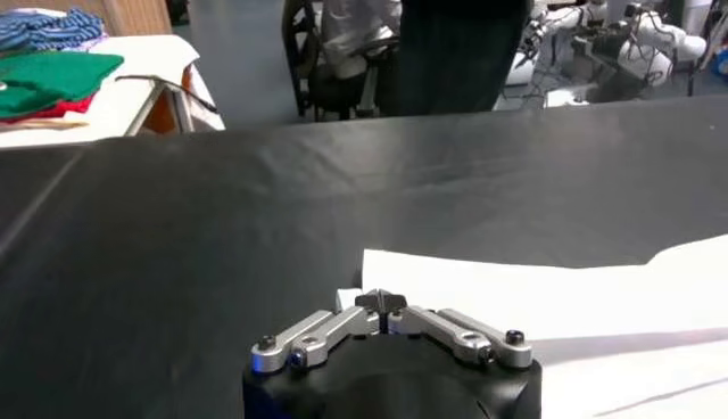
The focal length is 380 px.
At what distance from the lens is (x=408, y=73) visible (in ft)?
3.806

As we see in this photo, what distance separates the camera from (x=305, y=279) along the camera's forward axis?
34.3 cm

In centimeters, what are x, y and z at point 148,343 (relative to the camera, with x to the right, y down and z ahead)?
(-17.1, 10.5, 29.3)

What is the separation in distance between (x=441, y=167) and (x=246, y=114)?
2216 millimetres

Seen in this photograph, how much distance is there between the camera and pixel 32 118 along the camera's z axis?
0.549 m

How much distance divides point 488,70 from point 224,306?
3.116 feet

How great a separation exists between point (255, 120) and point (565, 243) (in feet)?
7.425

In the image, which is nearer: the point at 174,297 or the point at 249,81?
the point at 174,297

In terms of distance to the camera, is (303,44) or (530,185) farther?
(303,44)

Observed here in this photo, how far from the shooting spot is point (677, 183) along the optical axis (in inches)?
18.35

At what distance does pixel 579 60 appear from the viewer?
9.755 ft

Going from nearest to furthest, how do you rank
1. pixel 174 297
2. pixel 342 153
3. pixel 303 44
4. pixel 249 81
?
pixel 174 297 < pixel 342 153 < pixel 303 44 < pixel 249 81

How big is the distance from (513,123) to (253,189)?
0.410m

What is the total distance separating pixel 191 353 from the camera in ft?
0.940

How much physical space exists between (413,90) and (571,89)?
4.697 feet

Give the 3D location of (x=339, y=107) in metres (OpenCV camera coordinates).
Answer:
(-0.111, -0.455, 1.656)

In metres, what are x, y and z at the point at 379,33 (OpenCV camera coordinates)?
(0.059, -0.701, 1.478)

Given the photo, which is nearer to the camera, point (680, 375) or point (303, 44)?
point (680, 375)

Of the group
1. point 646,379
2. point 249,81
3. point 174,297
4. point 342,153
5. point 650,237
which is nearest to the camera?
point 646,379

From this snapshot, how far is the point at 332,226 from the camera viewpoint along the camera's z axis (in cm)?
40.0

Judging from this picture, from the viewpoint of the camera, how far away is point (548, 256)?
36.8 cm

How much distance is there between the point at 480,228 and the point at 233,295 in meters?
0.256

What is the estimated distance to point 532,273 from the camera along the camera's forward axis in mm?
344
